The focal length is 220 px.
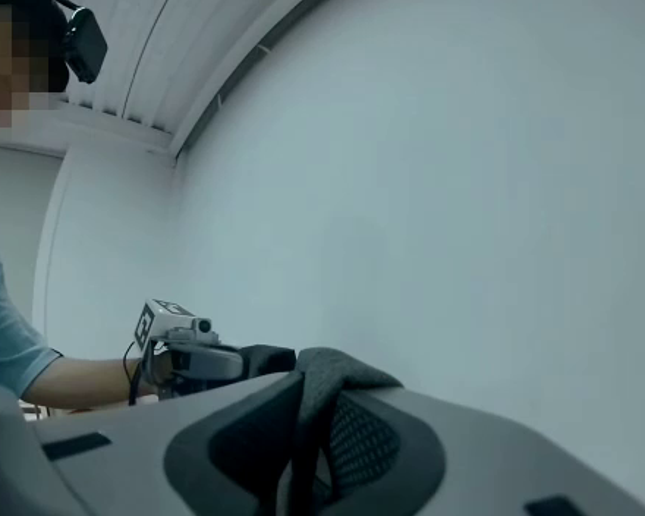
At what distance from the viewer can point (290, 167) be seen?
0.753 metres

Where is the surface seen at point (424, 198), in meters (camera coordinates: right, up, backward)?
(0.220, 0.127, -0.448)

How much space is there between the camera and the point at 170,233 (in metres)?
1.590

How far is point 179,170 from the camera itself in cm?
170.5

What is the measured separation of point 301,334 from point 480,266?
0.481m

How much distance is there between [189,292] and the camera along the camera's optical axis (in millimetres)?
1217

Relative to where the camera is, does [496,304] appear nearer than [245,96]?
Yes

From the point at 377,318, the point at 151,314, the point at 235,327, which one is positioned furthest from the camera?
the point at 235,327

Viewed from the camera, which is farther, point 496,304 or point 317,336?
point 317,336

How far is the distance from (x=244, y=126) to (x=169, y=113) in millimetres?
1084

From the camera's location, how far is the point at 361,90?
0.593m

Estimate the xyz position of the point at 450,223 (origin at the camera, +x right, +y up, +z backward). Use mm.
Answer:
(256, 68, -409)

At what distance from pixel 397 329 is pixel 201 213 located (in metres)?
1.302

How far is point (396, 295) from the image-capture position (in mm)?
463

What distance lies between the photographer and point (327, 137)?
0.659 meters

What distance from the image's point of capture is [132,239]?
4.492ft

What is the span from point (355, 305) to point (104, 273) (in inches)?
70.02

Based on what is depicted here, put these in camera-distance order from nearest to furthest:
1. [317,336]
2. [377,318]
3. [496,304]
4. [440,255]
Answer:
[496,304] → [440,255] → [377,318] → [317,336]

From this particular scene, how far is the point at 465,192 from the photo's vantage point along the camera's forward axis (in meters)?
0.394

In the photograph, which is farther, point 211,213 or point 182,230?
point 182,230

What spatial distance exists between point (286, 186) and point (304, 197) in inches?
4.43

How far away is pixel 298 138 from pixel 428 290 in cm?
67.4

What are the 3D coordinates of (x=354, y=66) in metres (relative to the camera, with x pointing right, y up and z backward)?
(0.118, 0.662, -0.626)
